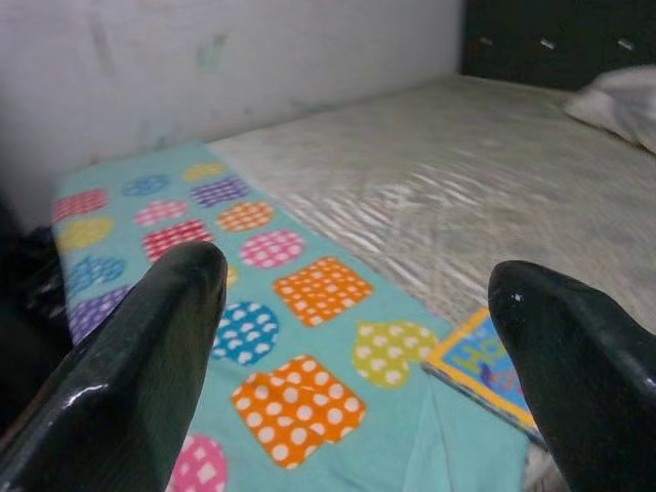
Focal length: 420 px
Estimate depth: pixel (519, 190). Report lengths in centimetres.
Its depth is about 89.3 cm.
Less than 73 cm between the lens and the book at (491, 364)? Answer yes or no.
yes
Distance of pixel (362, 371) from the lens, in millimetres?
I'd estimate 522 mm.
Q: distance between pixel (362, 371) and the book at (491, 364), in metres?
They're about 0.157 m apart.
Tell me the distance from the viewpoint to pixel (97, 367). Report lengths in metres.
Roughly 0.058 m from the viewpoint.
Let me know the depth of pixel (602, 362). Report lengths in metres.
Its depth is about 0.064 m.
